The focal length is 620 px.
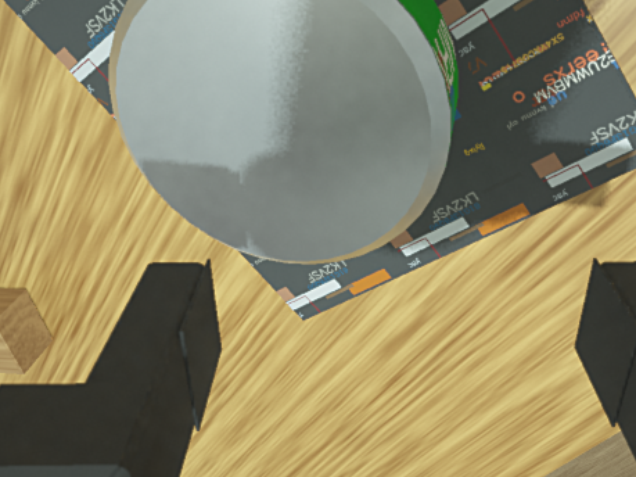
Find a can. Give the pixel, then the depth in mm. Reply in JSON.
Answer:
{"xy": [287, 89], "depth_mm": 140}

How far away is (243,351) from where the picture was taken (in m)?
0.265

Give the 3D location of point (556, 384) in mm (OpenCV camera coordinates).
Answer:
(92, 56, 233)

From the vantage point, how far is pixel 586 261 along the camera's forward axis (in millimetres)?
198

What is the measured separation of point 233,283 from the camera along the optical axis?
24.4cm

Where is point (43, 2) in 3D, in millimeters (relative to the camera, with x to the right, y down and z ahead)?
(-78, -68, 183)

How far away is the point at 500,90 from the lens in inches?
6.42

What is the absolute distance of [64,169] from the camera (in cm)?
23.1

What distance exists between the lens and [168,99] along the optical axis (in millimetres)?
150

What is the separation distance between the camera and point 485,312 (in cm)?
22.1

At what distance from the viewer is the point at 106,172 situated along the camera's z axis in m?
0.227

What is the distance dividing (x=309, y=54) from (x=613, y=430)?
19.7 cm

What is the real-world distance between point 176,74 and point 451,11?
2.75 inches

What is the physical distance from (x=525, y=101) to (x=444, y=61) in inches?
1.47

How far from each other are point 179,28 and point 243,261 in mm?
112
